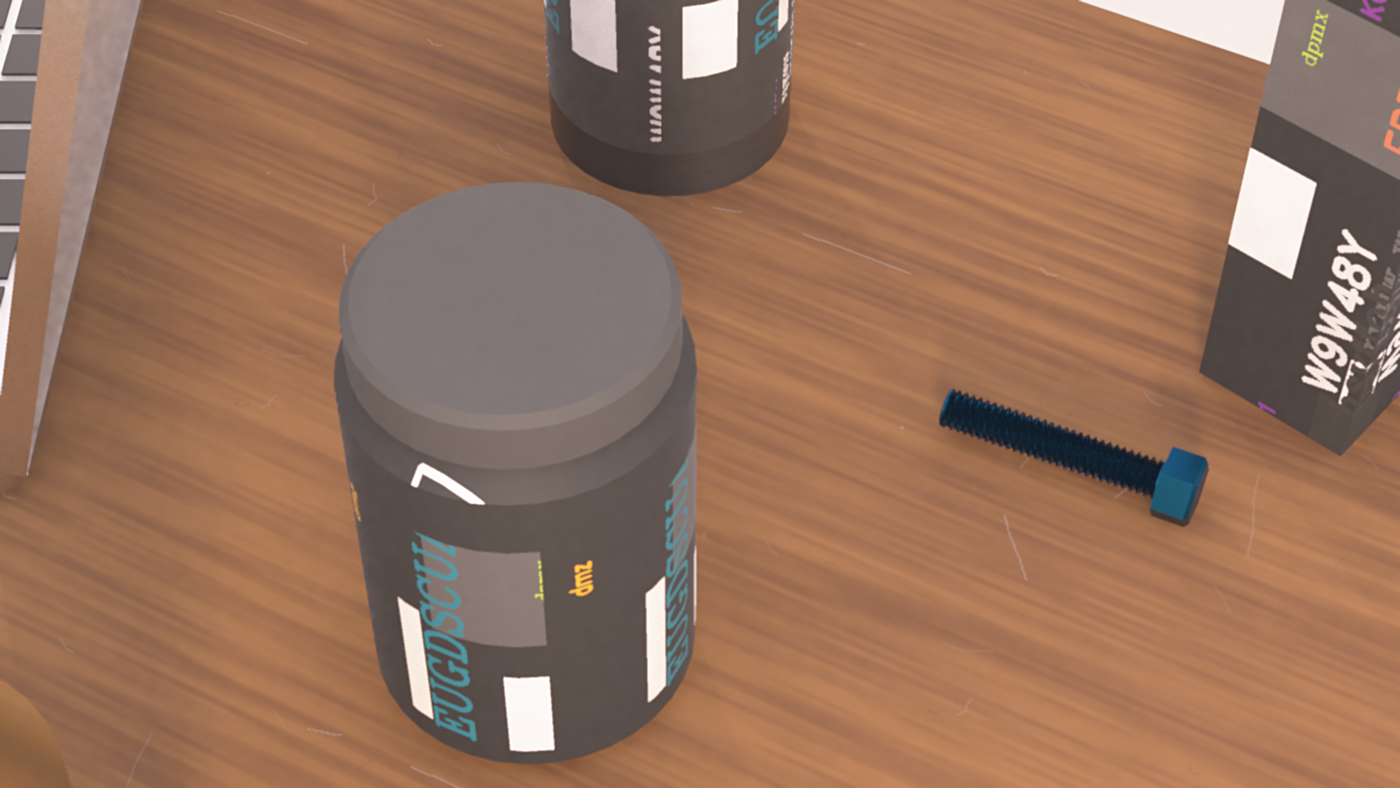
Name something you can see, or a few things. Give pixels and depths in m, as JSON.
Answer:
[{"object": "bolt", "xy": [1085, 454], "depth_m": 0.579}]

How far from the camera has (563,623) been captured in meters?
0.491

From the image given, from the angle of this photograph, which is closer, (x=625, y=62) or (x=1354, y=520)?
(x=1354, y=520)

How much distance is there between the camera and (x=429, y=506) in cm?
46.7

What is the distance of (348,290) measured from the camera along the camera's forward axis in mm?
471

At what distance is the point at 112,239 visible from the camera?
2.098 ft

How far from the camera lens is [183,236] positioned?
25.21 inches

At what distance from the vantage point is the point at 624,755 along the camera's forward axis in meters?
0.536

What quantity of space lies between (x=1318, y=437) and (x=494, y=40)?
0.253 m

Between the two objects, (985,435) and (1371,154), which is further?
(985,435)

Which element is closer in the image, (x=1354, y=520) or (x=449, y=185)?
(x=1354, y=520)

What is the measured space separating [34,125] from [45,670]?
0.128m

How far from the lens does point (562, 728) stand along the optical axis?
1.701 ft

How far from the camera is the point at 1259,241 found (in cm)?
56.9

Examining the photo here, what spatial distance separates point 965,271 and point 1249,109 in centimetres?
10.2

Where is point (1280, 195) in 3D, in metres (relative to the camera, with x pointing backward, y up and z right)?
(-0.556, 0.044, 0.130)

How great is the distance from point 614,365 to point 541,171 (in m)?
0.208

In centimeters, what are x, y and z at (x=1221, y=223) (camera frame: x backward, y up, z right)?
(-64.5, 4.4, 13.6)
